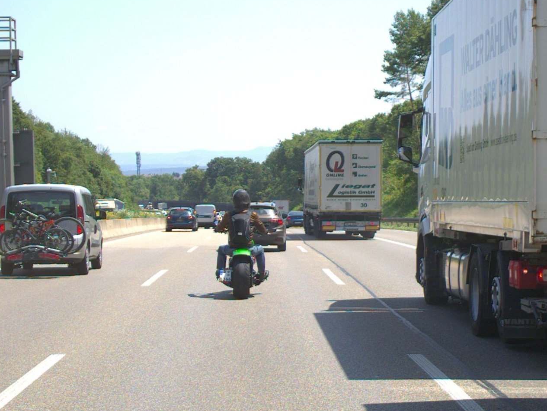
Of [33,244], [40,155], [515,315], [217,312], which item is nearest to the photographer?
[515,315]

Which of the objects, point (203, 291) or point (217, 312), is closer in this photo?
point (217, 312)

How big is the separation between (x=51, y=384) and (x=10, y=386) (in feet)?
1.09

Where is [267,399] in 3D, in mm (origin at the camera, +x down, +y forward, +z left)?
(1470, 11337, 44)

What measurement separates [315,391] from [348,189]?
4737 centimetres

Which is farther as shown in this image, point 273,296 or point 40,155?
point 40,155

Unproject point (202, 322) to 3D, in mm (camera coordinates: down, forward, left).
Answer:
(1439, 18297, 879)

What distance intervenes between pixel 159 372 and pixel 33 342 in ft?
9.80

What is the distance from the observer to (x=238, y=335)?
16.5m

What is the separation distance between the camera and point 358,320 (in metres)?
18.6

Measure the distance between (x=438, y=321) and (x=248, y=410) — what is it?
8270 millimetres

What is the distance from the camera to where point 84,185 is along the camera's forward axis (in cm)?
2884

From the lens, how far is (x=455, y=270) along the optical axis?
20.2m

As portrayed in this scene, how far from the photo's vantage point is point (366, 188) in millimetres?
59055

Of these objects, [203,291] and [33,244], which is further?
[33,244]

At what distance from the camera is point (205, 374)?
12.9m

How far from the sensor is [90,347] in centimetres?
1506

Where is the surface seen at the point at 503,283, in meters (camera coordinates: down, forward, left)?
(0.81, 15.46, -2.40)

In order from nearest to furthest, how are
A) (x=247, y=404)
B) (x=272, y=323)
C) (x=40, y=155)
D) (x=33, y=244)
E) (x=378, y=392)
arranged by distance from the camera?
(x=247, y=404), (x=378, y=392), (x=272, y=323), (x=33, y=244), (x=40, y=155)

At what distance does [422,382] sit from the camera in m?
12.4

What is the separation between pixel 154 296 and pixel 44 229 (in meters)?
6.47

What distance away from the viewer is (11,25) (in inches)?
1716

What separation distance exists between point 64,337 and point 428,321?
492cm
